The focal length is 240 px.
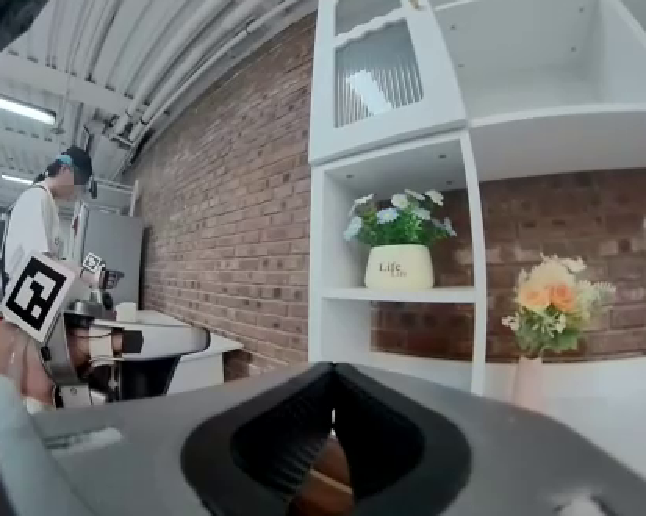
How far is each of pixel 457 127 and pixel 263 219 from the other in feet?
2.770

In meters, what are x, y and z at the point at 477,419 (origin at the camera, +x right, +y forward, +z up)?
(0.044, 0.053, -0.048)

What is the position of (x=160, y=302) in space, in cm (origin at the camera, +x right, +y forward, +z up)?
(-125.1, 162.5, -35.4)

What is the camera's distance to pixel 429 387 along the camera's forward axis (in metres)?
0.080

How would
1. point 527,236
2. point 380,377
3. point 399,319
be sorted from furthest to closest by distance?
1. point 399,319
2. point 527,236
3. point 380,377

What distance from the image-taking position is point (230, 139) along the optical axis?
123.2 cm

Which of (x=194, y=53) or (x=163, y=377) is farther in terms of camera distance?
(x=194, y=53)

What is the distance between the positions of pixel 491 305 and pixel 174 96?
245.2 centimetres

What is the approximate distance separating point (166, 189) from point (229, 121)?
35.73 inches

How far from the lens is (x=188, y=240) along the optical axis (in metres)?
1.402

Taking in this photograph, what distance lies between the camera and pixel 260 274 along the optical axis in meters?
0.987

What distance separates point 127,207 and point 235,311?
8.189ft

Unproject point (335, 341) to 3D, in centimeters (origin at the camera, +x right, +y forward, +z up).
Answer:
(2.4, 46.4, -16.9)

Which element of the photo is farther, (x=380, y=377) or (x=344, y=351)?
(x=344, y=351)

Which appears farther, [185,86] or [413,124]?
[185,86]

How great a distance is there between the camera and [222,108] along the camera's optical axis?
1.356m

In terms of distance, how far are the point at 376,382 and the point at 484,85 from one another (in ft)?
2.458

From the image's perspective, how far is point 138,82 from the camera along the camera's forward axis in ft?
5.777

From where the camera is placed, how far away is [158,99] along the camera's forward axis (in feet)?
5.196

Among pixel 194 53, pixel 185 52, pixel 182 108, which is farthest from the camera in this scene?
pixel 182 108

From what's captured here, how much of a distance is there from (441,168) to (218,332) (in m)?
1.200

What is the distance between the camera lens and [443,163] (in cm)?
38.2

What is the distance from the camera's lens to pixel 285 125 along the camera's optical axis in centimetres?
98.2
